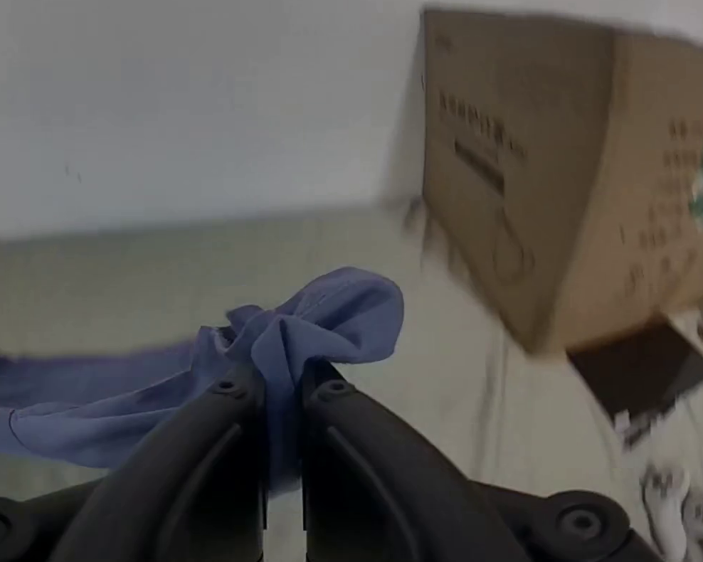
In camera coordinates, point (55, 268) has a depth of 77 centimetres.
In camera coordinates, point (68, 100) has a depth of 73 centimetres.
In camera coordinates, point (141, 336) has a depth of 63 centimetres.
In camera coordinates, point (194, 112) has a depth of 82 centimetres.
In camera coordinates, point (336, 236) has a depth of 90 centimetres.
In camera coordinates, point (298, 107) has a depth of 86 centimetres.
